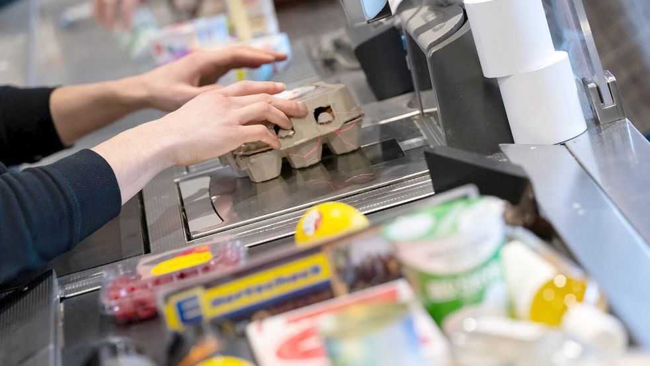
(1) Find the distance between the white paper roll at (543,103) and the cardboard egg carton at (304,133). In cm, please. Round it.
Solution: 25
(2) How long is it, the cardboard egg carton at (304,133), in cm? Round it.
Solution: 14
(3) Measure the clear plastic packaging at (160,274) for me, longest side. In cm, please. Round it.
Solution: 12
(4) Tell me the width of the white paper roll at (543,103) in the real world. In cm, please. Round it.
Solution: 9
